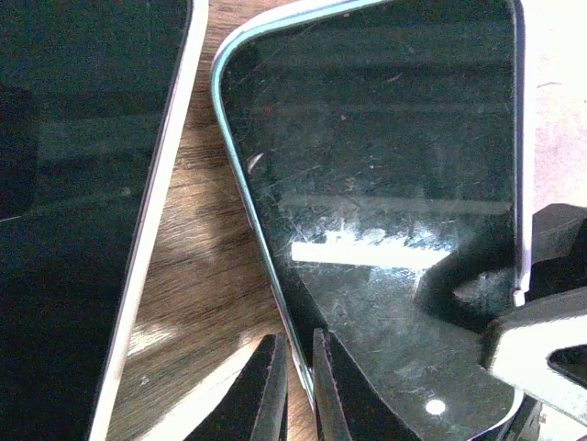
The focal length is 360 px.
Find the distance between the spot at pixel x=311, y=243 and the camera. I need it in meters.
~0.091 meters
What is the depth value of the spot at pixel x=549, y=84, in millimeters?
~277 millimeters
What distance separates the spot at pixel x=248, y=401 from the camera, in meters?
~0.060 meters
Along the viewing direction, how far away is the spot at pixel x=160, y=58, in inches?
~2.5 inches
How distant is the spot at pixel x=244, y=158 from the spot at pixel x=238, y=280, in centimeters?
~3.4 centimeters
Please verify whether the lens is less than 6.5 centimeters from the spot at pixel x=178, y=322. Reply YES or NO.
NO
